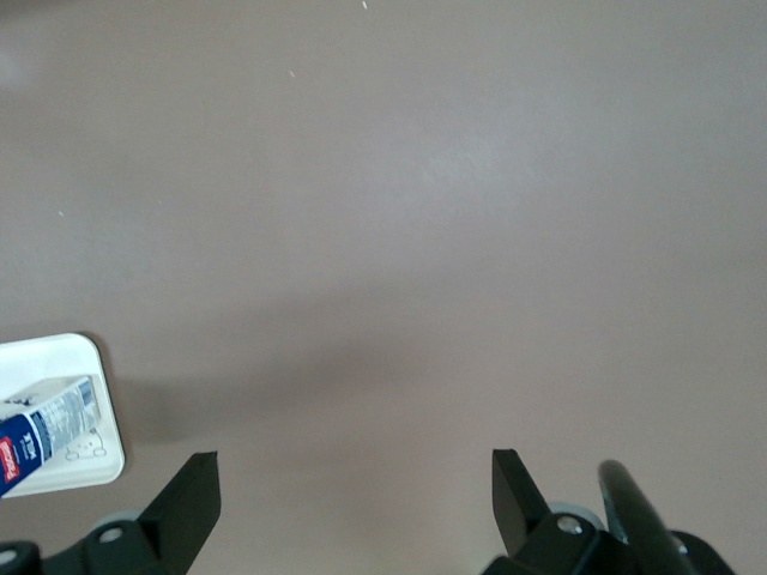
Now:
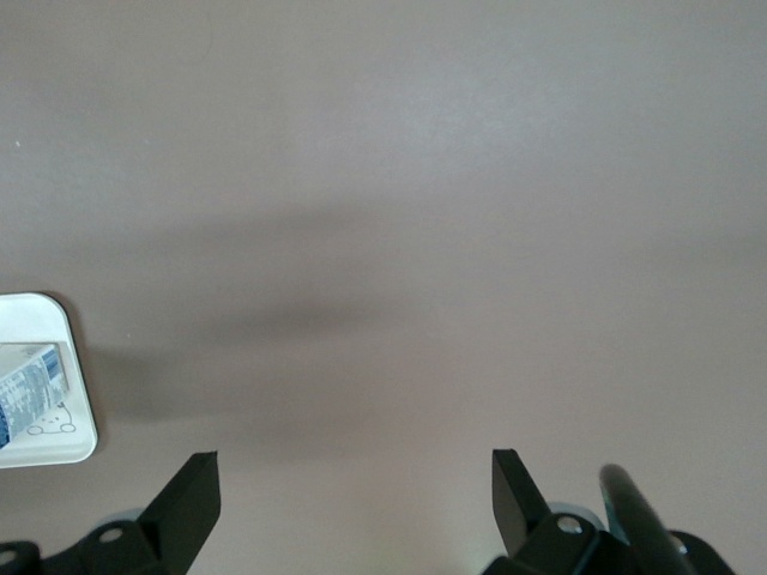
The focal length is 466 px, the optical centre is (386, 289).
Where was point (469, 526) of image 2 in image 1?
[463, 528]
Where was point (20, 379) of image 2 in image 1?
[61, 403]
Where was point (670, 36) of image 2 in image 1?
[574, 80]
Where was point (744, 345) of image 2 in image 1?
[692, 334]
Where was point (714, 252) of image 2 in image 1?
[647, 252]
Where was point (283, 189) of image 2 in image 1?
[271, 231]
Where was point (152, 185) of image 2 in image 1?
[166, 236]
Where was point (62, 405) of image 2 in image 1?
[95, 431]
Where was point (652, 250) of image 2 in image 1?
[591, 256]
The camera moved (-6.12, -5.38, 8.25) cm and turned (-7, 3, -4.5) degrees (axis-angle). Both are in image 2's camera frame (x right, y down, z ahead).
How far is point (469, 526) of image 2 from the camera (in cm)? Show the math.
Match in image 1: (463, 528)
Lens distortion: small
Without the rotation = (463, 528) rotated by (7, -3, 4.5) degrees = (419, 463)
Disparity in y = 463 − 526 = -63 px
Pixels from centre = 463 − 289 = 174 px
Depth = (focal length × move down − pixels from centre × move ahead) ÷ disparity = (466 × (-5.38) − 174 × 8.25) ÷ (-63) = (-2507.08 − 1435.5) ÷ (-63) = -3942.58 ÷ (-63) = 62.6 cm
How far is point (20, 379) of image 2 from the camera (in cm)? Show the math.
Match in image 1: (61, 403)
Lens distortion: small
Without the rotation = (61, 403) rotated by (7, -3, 4.5) degrees = (24, 320)
Disparity in y = 320 − 379 = -59 px
Pixels from centre = 320 − 289 = 31 px
Depth = (focal length × move down − pixels from centre × move ahead) ÷ disparity = (466 × (-5.38) − 31 × 8.25) ÷ (-59) = (-2507.08 − 255.75) ÷ (-59) = -2762.83 ÷ (-59) = 46.8 cm
